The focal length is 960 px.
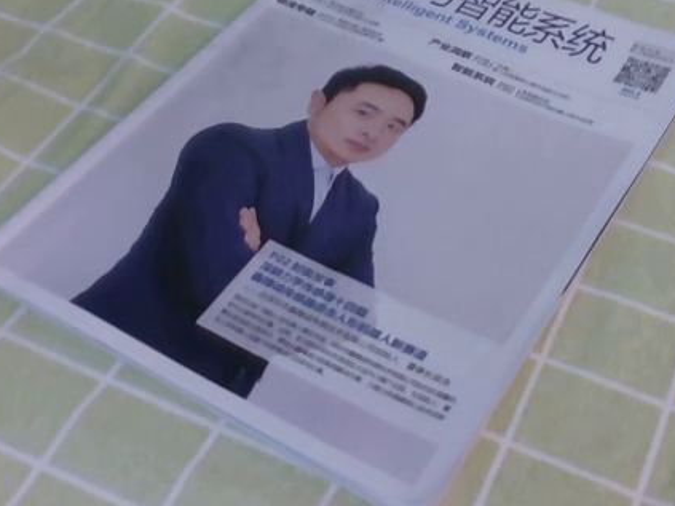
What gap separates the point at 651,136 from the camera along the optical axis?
1.478ft

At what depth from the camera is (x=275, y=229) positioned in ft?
1.368

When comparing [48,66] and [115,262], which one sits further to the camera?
[48,66]

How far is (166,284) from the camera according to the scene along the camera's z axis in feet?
1.309

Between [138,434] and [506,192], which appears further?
[506,192]

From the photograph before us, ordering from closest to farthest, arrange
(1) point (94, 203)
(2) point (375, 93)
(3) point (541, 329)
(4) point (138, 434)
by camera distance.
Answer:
(4) point (138, 434)
(3) point (541, 329)
(1) point (94, 203)
(2) point (375, 93)

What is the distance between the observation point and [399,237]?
41.4cm

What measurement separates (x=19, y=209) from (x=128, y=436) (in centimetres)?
12.6

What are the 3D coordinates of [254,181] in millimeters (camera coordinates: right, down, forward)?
(-37, -32, 435)

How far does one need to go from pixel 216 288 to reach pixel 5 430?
0.317ft

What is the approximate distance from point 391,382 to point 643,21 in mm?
256

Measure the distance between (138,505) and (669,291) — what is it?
22.6 cm

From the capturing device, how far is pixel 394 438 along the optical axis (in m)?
0.354

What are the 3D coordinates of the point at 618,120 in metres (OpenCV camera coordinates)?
(0.132, -0.062, 0.457)

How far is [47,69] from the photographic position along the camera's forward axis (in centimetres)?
48.6

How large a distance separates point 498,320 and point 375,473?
84 millimetres

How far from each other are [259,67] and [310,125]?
4.8 cm

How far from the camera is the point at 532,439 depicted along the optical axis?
35.4cm

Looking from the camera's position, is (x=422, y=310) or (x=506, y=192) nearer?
(x=422, y=310)

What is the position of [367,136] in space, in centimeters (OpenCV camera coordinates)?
(1.4, -5.4, 45.1)

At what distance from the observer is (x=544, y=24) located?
501 mm

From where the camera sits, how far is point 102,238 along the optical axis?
0.415m

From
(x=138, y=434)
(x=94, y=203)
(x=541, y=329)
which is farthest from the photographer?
(x=94, y=203)
